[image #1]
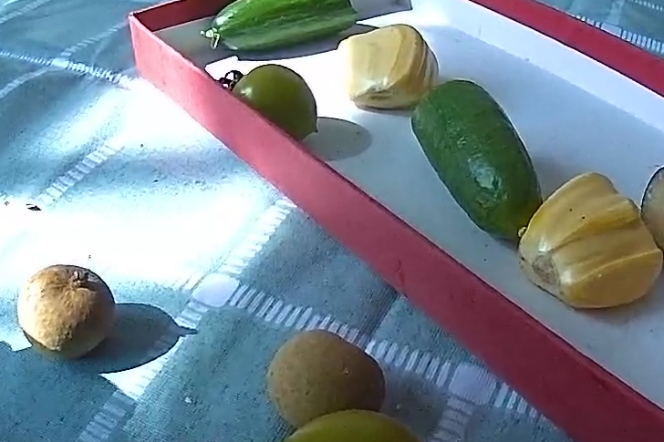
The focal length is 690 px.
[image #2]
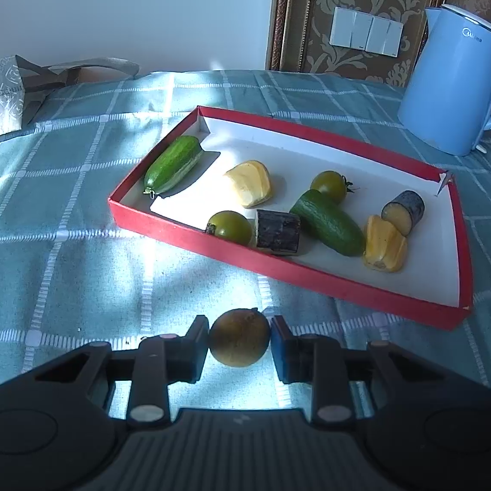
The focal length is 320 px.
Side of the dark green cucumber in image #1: right.
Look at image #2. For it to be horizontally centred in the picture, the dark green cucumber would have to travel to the left.
